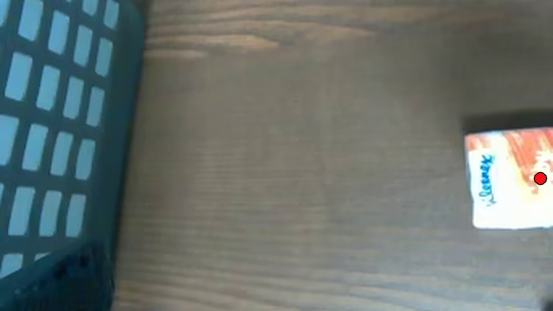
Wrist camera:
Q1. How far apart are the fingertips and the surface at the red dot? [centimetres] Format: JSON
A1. {"estimate_cm": 21.0}

